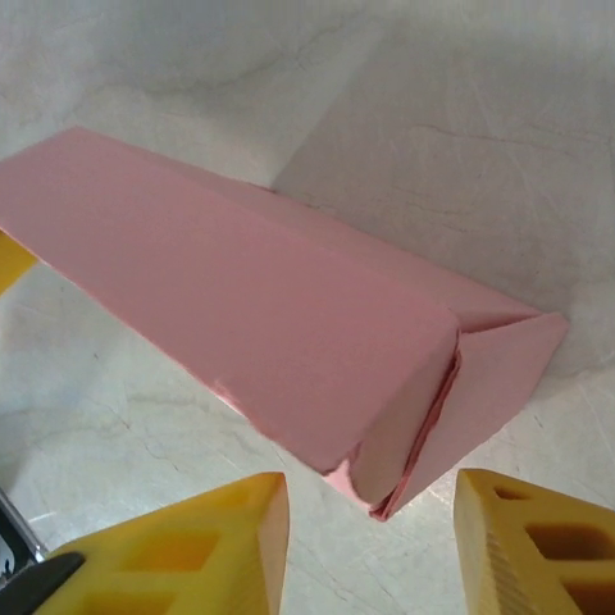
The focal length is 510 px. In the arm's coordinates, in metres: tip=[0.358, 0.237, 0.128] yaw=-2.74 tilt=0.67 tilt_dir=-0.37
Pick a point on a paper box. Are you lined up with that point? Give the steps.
Paper box: at (374, 361)
Where the gripper would land if it went straight down: (509, 401)
Error right in the picture ≈ -0.001 m
Error up in the picture ≈ 0.024 m
Picture right, in the arm's axes = (cos(yaw), sin(yaw)) = (cos(-2.74), sin(-2.74)) = (-0.920, -0.391)
Picture up, in the arm's axes = (-sin(yaw), cos(yaw)) = (0.391, -0.920)
Move = error right × picture right + error up × picture up = -0.001 × (-0.920, -0.391) + 0.024 × (0.391, -0.920) = (0.010, -0.022) m
Target = tip + move = (0.358, 0.237) + (0.010, -0.022) = (0.368, 0.215) m
Length of the move = √(0.010² + (-0.022)²) = 0.024 m
Lined up (within 0.02 m)? 0.024 ≥ 0.02, so no
